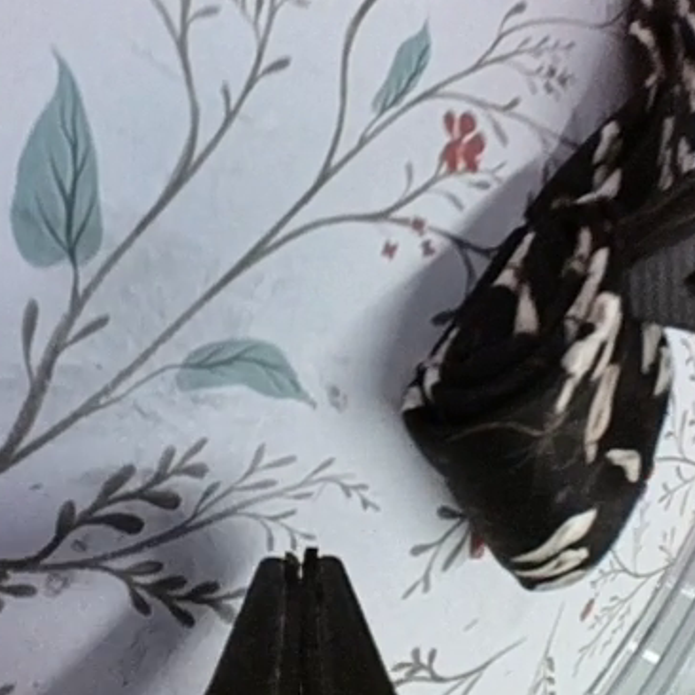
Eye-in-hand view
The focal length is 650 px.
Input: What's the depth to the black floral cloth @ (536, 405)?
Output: 102 mm.
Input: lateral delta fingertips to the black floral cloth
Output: Right 39 mm.
